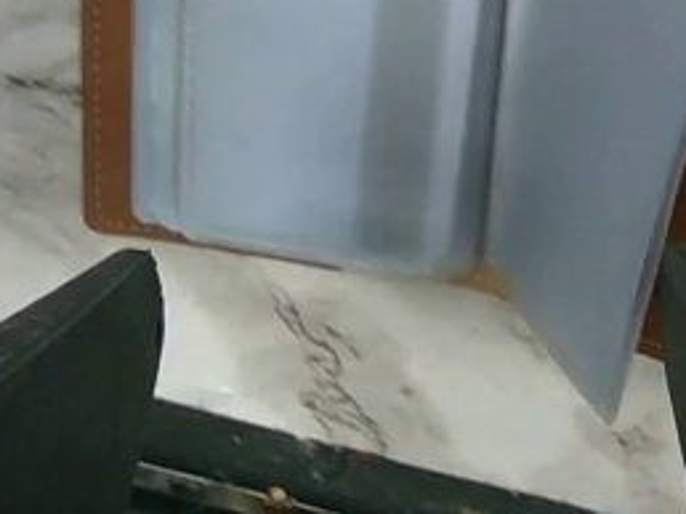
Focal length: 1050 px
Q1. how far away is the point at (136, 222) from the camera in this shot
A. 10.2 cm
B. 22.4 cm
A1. B. 22.4 cm

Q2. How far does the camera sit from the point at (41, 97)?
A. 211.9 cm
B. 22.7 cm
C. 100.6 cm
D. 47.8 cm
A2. B. 22.7 cm

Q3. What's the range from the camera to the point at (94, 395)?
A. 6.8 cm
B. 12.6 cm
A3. B. 12.6 cm

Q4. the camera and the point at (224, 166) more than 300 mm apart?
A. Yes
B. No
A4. B. No

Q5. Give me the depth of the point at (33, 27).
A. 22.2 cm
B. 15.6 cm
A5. A. 22.2 cm

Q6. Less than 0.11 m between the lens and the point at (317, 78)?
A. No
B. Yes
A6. A. No

